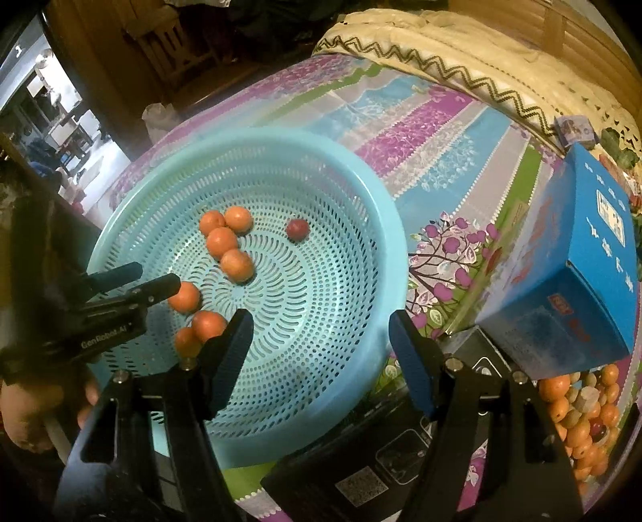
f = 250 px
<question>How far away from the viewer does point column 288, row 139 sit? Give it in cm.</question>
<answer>It's roughly 25.5cm from the lens.</answer>
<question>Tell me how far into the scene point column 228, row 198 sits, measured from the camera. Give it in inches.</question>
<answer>Point column 228, row 198 sits about 12.9in away.</answer>
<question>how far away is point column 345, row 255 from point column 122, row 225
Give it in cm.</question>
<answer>approx 28.8cm</answer>
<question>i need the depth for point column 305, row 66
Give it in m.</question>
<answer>It's roughly 0.606m from the lens.</answer>
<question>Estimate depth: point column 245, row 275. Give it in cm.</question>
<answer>About 27.8cm.</answer>
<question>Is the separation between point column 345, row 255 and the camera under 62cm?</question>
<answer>Yes.</answer>
